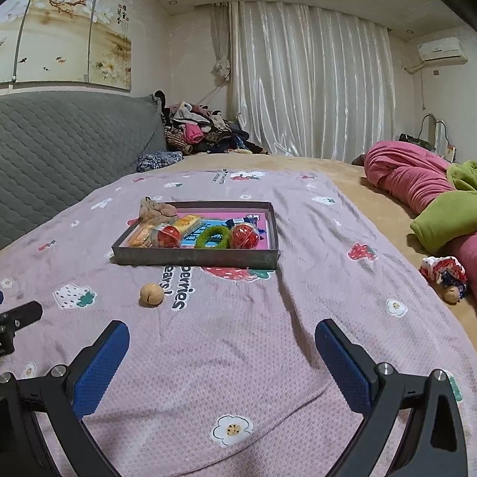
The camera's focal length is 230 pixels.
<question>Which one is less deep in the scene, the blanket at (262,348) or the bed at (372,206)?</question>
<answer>the blanket</answer>
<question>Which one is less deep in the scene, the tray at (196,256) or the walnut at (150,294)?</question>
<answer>the walnut</answer>
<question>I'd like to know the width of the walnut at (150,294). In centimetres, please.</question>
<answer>3.4 centimetres</answer>
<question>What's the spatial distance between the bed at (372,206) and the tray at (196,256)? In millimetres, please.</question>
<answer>613 millimetres</answer>
